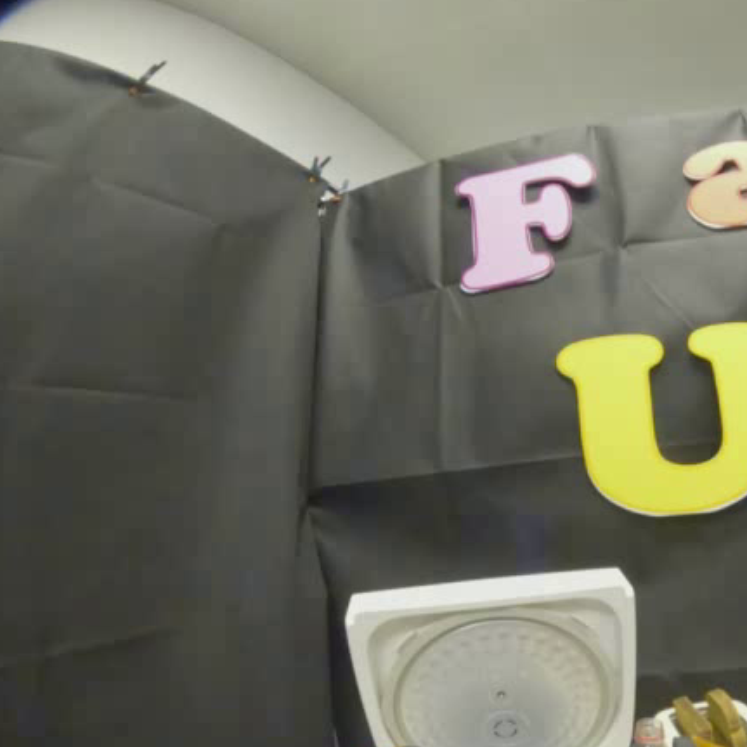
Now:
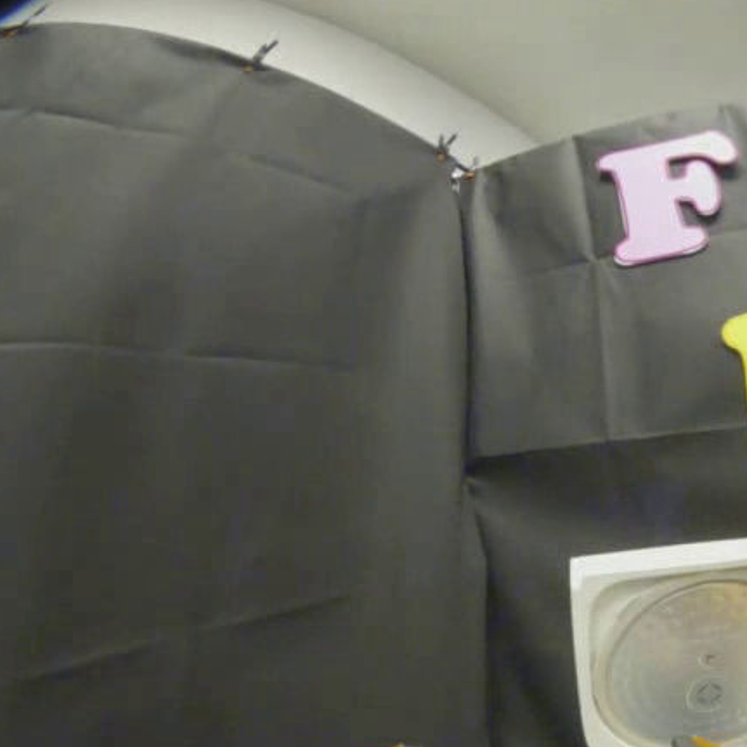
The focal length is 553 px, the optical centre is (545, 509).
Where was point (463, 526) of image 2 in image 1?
[303, 555]
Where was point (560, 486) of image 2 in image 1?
[397, 516]
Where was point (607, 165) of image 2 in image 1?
[465, 190]
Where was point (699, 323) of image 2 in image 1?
[537, 351]
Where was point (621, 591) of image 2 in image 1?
[400, 628]
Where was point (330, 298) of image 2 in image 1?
[177, 327]
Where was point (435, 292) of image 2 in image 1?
[285, 319]
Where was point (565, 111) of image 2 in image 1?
[452, 129]
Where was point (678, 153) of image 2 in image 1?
[536, 176]
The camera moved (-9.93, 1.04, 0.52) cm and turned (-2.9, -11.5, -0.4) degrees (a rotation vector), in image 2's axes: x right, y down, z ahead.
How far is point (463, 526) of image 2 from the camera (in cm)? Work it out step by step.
In image 1: (303, 555)
Lens distortion: too large to triangulate
Depth by eye ≈ 104.9 cm
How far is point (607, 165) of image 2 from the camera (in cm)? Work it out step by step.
In image 1: (465, 190)
Lens distortion: too large to triangulate
Depth by eye ≈ 94.6 cm
